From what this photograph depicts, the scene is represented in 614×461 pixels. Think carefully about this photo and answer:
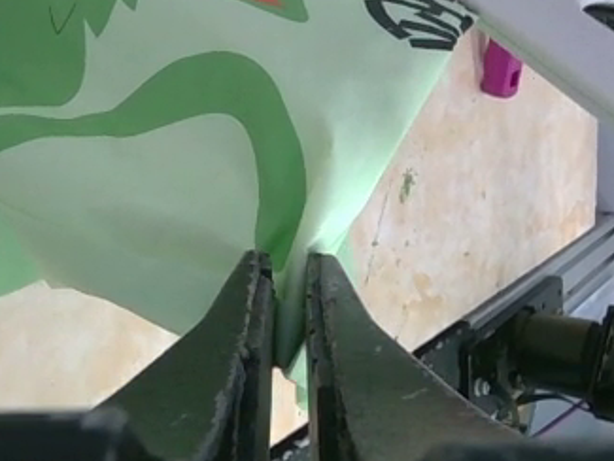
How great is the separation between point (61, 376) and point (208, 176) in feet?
0.576

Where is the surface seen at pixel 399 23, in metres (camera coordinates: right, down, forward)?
(0.021, -0.048, 0.186)

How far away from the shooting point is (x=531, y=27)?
0.595ft

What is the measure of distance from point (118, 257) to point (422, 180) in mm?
374

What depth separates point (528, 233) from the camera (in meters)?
0.703

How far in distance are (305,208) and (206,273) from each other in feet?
0.090

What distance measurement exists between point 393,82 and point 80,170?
72 mm

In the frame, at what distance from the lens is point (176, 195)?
0.560 ft

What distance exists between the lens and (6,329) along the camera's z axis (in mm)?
291

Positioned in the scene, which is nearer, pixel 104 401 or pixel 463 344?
pixel 104 401

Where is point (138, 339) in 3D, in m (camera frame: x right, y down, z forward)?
(-0.071, 0.045, 0.345)

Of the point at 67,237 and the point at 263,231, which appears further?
the point at 67,237

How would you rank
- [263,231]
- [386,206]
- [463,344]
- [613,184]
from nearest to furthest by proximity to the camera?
[263,231] → [386,206] → [463,344] → [613,184]

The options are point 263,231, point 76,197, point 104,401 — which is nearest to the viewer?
point 104,401

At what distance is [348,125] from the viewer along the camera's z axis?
16.7cm

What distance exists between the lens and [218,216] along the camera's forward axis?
0.542 feet

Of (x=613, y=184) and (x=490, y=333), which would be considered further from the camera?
(x=613, y=184)

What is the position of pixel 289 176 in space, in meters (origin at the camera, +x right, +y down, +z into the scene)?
(-0.003, -0.011, 0.161)

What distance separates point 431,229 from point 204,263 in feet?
1.307

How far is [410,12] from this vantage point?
189 millimetres

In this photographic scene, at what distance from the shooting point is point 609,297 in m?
0.916

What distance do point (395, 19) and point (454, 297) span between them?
16.88 inches

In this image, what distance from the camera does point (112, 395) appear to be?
0.085 metres
